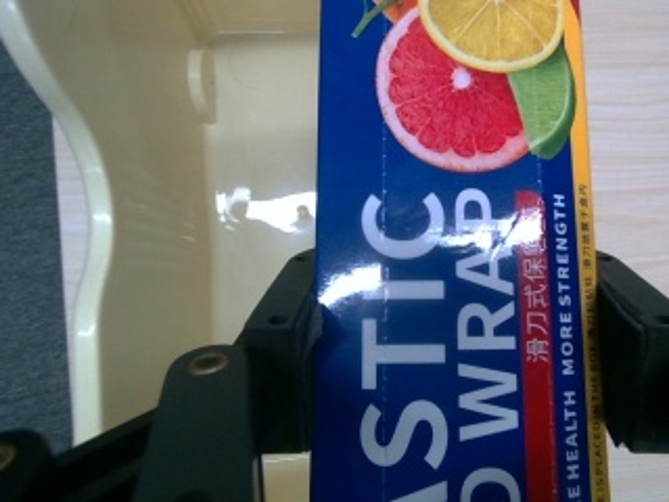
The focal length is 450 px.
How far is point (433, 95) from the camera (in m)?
0.088
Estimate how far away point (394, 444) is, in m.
0.078
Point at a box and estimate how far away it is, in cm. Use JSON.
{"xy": [452, 314], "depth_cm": 8.2}
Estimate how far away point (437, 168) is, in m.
0.086
